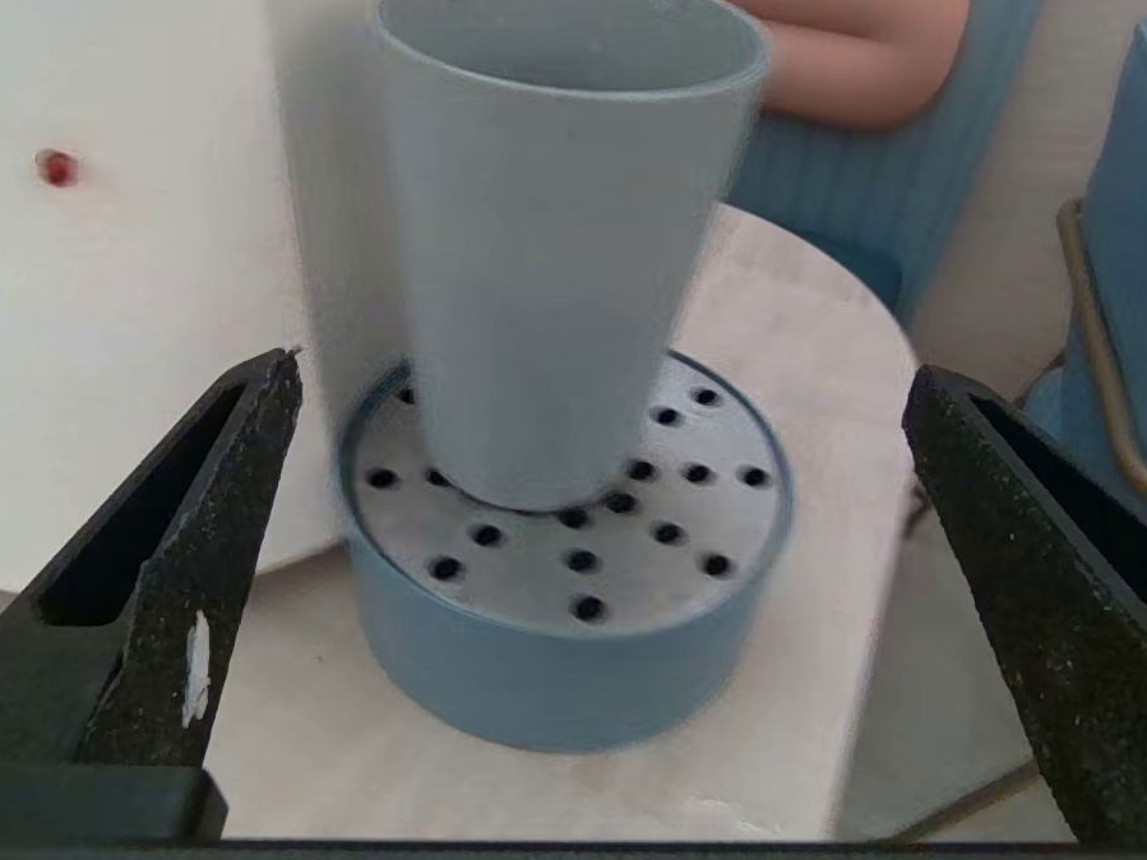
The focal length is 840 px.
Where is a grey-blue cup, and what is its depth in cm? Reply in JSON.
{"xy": [535, 319], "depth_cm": 16.6}
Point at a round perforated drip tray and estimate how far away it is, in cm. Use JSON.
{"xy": [553, 619], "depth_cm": 18.4}
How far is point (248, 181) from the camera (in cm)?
16.5
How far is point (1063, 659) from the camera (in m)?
0.082
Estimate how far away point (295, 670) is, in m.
0.236
